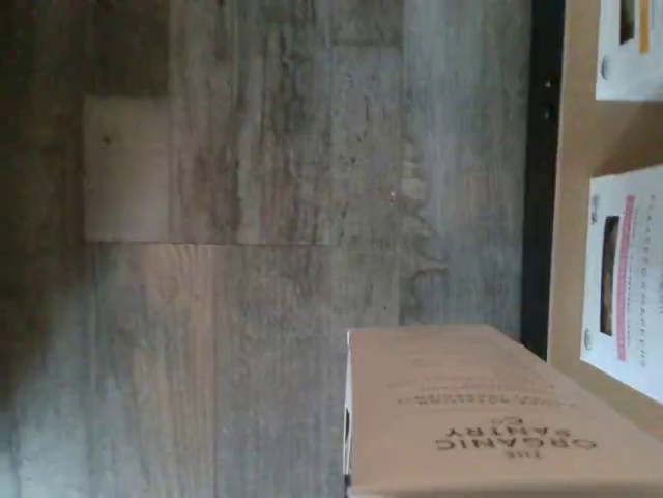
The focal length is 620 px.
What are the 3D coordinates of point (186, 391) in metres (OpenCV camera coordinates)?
(-0.118, 0.101, 0.481)

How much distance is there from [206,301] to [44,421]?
0.505ft

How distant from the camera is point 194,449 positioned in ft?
1.590

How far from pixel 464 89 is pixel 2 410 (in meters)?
0.427

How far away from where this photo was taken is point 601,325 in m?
0.382

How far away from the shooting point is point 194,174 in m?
0.470

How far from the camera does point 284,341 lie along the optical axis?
481 millimetres

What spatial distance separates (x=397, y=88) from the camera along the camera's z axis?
1.548 ft

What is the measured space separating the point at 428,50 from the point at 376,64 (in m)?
0.040

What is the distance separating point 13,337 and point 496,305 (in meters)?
0.369

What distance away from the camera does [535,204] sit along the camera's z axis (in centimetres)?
46.4

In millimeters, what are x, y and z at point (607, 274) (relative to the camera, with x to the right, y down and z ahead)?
(159, 8, 373)

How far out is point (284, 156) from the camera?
47.2 centimetres

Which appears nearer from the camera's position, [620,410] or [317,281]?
[620,410]

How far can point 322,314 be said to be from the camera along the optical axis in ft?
1.577

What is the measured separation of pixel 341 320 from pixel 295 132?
0.147 metres

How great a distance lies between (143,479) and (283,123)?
11.53 inches

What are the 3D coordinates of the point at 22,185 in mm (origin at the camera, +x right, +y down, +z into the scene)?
(-236, -56, 467)

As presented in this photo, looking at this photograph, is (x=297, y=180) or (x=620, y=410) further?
(x=297, y=180)

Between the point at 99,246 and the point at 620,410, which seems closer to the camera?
the point at 620,410

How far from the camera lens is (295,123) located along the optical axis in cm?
47.1
